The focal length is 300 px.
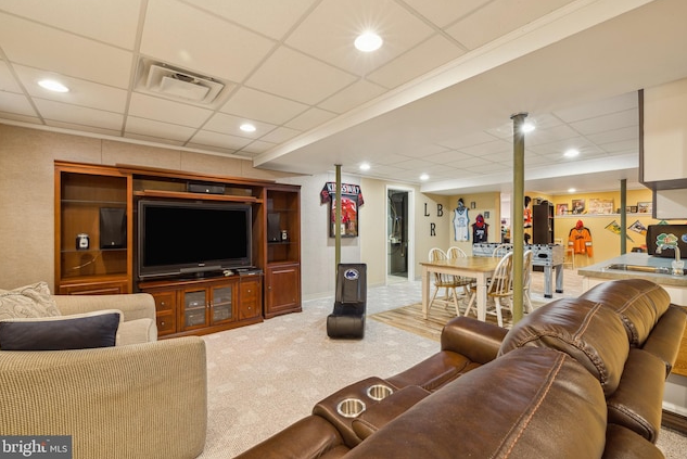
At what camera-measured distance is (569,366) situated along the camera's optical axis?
2.16 feet

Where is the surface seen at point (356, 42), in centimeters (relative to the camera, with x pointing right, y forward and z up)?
(8, 177, 112)

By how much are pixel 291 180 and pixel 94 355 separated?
395 centimetres

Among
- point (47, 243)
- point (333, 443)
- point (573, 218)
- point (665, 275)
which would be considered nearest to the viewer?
point (333, 443)

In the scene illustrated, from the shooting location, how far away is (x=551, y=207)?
9.19 meters

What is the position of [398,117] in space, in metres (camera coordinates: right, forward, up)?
(0.49, 2.62, 0.99)

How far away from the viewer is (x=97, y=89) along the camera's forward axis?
2.35 meters

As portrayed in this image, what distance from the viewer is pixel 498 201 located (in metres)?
7.36

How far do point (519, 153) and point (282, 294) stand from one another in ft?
11.3

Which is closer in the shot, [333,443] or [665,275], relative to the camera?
[333,443]

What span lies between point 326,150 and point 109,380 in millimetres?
2986

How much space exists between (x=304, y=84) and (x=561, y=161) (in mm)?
4718

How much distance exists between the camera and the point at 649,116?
2.12m

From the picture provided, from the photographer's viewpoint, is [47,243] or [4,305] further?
[47,243]

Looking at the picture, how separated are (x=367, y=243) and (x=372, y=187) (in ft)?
3.95

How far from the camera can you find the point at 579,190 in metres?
8.11

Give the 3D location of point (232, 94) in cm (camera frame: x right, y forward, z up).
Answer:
(-92, 246, 112)

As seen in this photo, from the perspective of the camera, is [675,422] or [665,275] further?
[665,275]

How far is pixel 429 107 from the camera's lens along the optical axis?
7.90 ft

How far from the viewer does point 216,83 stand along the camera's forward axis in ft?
7.46

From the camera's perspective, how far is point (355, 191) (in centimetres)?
587

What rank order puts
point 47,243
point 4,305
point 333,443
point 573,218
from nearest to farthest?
point 333,443
point 4,305
point 47,243
point 573,218

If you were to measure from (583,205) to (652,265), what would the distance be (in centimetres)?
705
